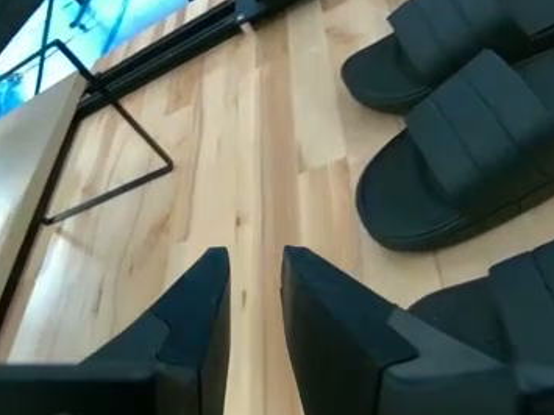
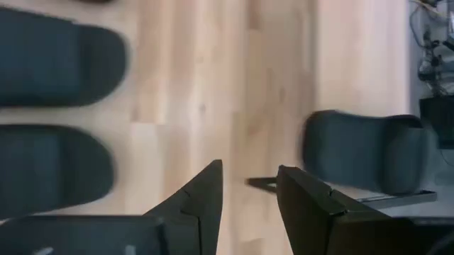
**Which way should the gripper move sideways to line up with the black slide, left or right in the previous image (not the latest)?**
Right.

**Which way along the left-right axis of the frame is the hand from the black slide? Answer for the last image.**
Right.

